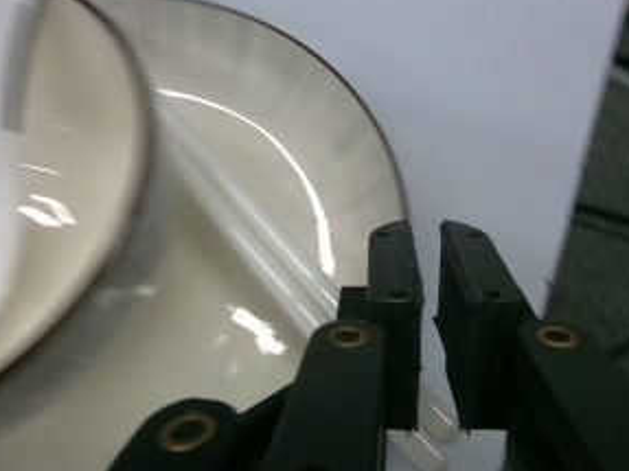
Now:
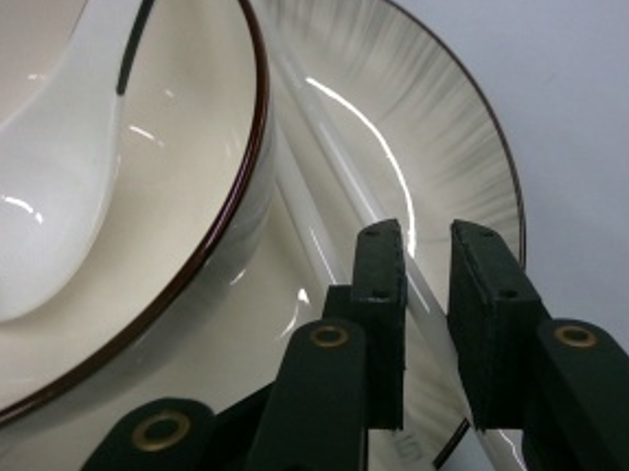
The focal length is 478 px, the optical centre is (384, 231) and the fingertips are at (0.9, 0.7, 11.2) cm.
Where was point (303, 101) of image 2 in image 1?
[193, 122]
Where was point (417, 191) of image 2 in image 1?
[315, 179]
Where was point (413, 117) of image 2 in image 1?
[291, 113]
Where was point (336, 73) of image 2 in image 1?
[218, 88]
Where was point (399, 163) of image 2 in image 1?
[293, 155]
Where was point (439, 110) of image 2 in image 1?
[311, 103]
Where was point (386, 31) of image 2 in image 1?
[252, 43]
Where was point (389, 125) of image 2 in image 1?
[273, 124]
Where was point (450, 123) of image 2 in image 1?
[322, 112]
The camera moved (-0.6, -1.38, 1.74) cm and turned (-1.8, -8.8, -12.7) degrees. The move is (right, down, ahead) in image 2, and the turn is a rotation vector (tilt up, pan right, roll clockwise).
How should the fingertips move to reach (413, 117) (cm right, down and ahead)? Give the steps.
Match in image 1: (291, 113)
Lens distortion: small
With the camera's turn undone = (291, 113) rotated by (1.8, 8.8, 12.7) degrees = (394, 89)
Disparity in y = 89 - 117 = -28 px
Pixels from centre = 89 - 231 = -142 px
Depth = (focal length * move down - pixels from centre * move ahead) / disparity = (478 * (-1.38) - (-142) * 1.74) / (-28) = (-659.64 - (-247.08)) / (-28) = -412.56 / (-28) = 14.7 cm
Right of the camera = (x - centre x) * depth / focal length = (413 - 384) * 14.7 / 478 = 0.9 cm
Down from the camera = (y - centre y) * depth / focal length = (117 - 231) * 14.7 / 478 = -3.5 cm
From the fingertips = (right, down, depth) - fingertips = (0.9, -3.5, 14.7) - (0.9, 0.7, 11.2) = (0.0, -4.2, 3.5) cm
Between the fingers? no
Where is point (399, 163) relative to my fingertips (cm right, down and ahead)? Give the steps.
Match in image 1: (293, 155)
Lens distortion: small
With the camera's turn undone = (293, 155) rotated by (1.8, 8.8, 12.7) degrees = (387, 131)
Disparity in y = 131 - 163 = -32 px
Pixels from centre = 131 - 231 = -100 px
Depth = (focal length * move down - pixels from centre * move ahead) / disparity = (478 * (-1.38) - (-100) * 1.74) / (-32) = (-659.64 - (-174)) / (-32) = -485.64 / (-32) = 15.2 cm
Right of the camera = (x - centre x) * depth / focal length = (399 - 384) * 15.2 / 478 = 0.5 cm
Down from the camera = (y - centre y) * depth / focal length = (163 - 231) * 15.2 / 478 = -2.2 cm
From the fingertips = (right, down, depth) - fingertips = (0.5, -2.2, 15.2) - (0.9, 0.7, 11.2) = (-0.4, -2.9, 4.0) cm
Between the fingers? no
